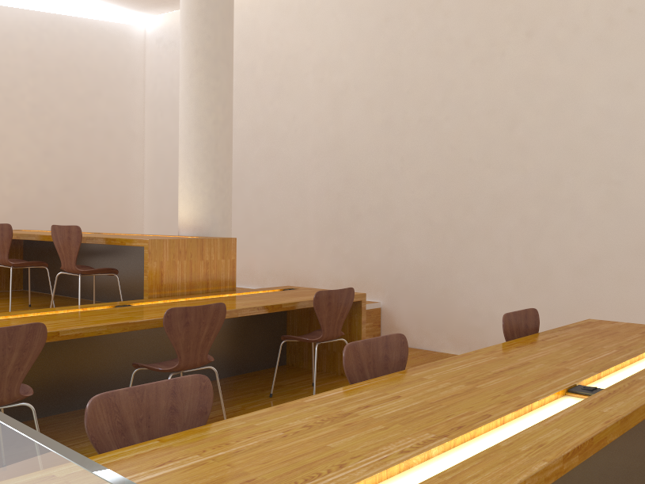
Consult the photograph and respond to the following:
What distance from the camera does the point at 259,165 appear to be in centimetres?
744

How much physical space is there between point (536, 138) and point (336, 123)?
203 centimetres

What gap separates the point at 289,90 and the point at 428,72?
1.66 metres

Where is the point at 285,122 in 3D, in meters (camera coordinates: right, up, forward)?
(-0.38, 1.23, 7.18)

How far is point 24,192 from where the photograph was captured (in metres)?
7.62

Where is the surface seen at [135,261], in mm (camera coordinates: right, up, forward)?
(-1552, -157, 5834)

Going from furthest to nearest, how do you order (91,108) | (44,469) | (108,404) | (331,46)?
1. (91,108)
2. (331,46)
3. (108,404)
4. (44,469)

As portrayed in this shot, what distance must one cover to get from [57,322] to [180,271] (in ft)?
4.27

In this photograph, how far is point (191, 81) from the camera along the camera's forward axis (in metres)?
5.44

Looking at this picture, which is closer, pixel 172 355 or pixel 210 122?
pixel 172 355

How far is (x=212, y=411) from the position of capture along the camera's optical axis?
4101 mm

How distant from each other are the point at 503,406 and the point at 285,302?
2.49m

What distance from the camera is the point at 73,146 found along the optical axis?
26.3ft

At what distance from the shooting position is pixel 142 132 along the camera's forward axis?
28.6 ft

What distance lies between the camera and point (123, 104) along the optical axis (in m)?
8.51

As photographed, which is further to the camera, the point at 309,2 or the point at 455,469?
the point at 309,2

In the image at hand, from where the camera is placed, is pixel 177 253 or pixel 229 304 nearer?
pixel 229 304

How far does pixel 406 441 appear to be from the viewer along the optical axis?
166cm

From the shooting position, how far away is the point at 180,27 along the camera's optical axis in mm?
5520

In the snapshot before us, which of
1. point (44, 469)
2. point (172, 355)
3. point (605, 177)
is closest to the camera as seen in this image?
point (44, 469)

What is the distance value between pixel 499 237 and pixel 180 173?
8.53 ft

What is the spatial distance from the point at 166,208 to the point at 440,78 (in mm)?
3957

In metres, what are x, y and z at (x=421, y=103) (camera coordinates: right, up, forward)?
(0.86, 1.21, 6.11)
